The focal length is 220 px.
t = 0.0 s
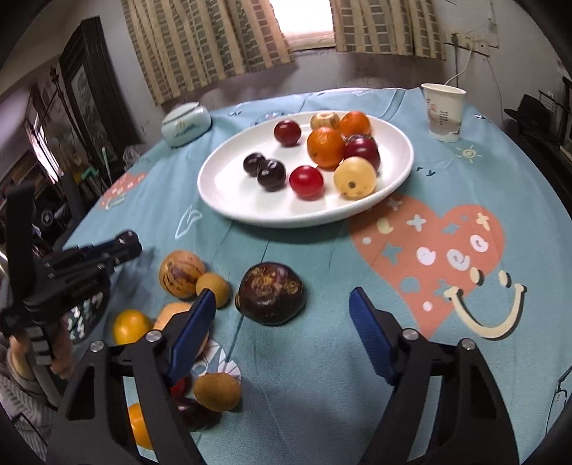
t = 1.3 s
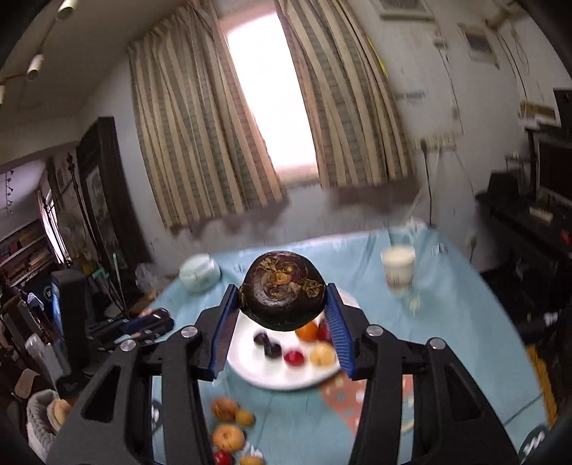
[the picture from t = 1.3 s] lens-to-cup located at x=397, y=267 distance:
0.371 m.
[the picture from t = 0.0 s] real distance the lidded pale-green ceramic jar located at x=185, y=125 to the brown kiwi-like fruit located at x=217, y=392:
0.531 m.
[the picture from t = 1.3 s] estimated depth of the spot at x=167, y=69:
0.944 m.
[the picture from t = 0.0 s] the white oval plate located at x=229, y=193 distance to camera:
0.247 m.
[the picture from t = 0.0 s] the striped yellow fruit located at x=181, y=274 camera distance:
0.156 m.
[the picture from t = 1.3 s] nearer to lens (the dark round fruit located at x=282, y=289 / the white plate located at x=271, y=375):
The dark round fruit.
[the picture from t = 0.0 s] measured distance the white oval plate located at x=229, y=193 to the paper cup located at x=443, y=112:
0.319 m.
